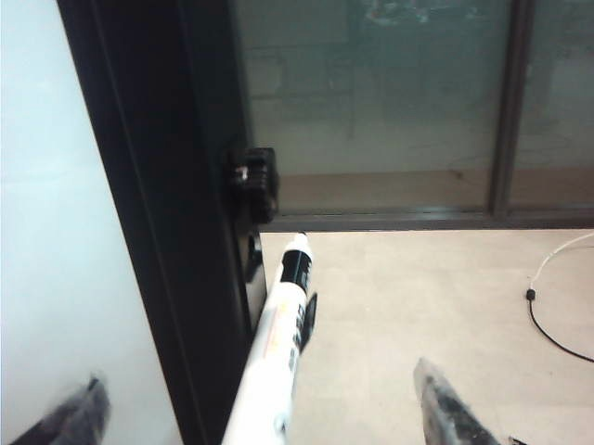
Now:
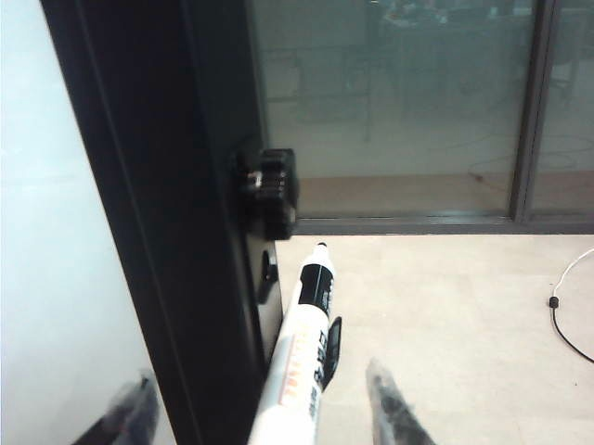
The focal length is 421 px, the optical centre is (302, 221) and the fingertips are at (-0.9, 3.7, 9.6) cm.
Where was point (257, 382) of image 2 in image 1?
[245, 346]
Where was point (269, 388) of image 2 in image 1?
[255, 349]
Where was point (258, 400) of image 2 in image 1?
[246, 362]
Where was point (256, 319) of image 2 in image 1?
[244, 296]
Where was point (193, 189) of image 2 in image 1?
[192, 181]
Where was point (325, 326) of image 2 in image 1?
[303, 301]
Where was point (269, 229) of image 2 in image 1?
[254, 215]
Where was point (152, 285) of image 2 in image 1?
[156, 263]
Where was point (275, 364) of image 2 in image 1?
[260, 330]
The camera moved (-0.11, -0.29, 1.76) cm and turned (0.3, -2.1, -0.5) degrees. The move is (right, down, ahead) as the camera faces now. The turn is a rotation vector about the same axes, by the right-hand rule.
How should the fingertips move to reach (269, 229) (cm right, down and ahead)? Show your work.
Match in image 1: (254, 215)
Lens distortion: small
Without the rotation = (254, 215) rotated by (-0.3, 2.1, 0.5) degrees = (270, 217)
Disparity in y = 217 − 229 = -12 px
Pixels from centre = 217 − 221 = -4 px
Depth = (focal length × move down − pixels from centre × move ahead) ÷ disparity = (421 × (-0.29) − (-4) × 1.76) ÷ (-12) = (-122.09 − (-7.04)) ÷ (-12) = -115.05 ÷ (-12) = 9.6 cm
Right of the camera = (x − centre x) × depth ÷ focal length = (269 − 302) × 9.6 ÷ 421 = -0.8 cm
Down from the camera = (y − centre y) × depth ÷ focal length = (229 − 221) × 9.6 ÷ 421 = 0.2 cm
Offset = (right, down, depth) − fingertips = (-0.8, 0.2, 9.6) − (-0.9, 3.7, 9.6) = (0.1, -3.5, 0.0) cm
Between the fingers? no
